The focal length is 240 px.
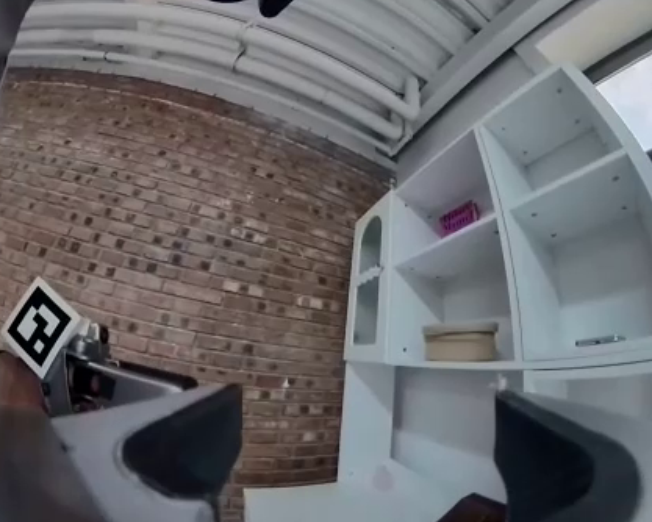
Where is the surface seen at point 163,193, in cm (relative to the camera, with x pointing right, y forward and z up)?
(-72.1, 96.3, 30.1)

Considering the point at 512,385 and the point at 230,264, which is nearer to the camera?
the point at 512,385

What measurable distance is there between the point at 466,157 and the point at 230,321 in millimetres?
1041

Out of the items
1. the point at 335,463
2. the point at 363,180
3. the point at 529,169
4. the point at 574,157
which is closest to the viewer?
the point at 574,157

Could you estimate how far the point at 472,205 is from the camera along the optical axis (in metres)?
0.728

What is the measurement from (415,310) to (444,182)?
0.474 meters

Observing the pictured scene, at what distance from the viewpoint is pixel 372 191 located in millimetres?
1411

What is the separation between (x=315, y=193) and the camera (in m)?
1.249

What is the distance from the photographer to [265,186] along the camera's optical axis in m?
1.151

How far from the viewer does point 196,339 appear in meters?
0.852

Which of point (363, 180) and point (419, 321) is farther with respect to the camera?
point (363, 180)

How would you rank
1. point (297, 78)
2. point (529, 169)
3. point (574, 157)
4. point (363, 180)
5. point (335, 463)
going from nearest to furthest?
point (574, 157) → point (529, 169) → point (335, 463) → point (297, 78) → point (363, 180)

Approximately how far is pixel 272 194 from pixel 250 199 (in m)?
0.109

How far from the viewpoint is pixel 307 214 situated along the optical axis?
119.0 centimetres

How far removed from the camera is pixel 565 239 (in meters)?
0.415

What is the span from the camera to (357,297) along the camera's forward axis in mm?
940

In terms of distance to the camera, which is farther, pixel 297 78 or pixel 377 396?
pixel 297 78

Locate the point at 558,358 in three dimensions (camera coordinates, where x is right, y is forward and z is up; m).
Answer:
(0.349, 0.233, -0.147)

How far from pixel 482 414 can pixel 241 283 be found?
3.377ft

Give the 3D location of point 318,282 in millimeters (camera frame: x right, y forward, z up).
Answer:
(-38, 1104, -98)

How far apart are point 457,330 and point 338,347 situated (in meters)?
0.654

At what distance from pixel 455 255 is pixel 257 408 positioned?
0.917m

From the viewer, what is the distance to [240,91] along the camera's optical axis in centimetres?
122.3
